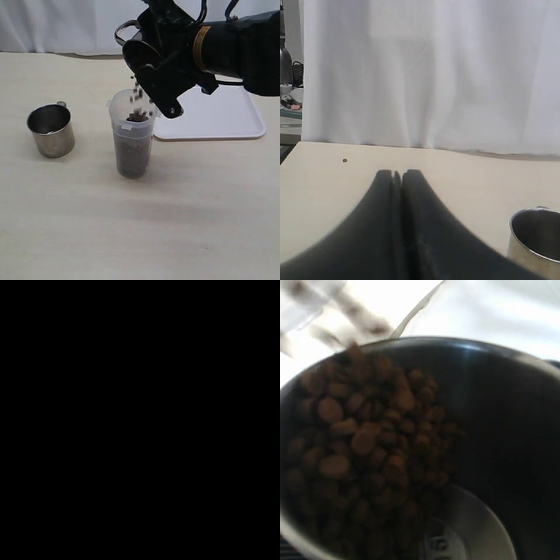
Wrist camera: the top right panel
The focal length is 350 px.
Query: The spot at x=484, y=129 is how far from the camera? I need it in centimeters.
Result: Approximately 70 cm.
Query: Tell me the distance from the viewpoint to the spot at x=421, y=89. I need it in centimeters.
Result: Maybe 67 cm.
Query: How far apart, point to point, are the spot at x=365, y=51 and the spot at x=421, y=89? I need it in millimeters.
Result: Around 129 mm.
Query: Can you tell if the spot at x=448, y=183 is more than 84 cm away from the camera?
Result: no
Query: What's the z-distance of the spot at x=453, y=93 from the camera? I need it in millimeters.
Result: I'd say 675 mm.
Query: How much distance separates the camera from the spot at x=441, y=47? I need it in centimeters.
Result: Depth: 63 cm.
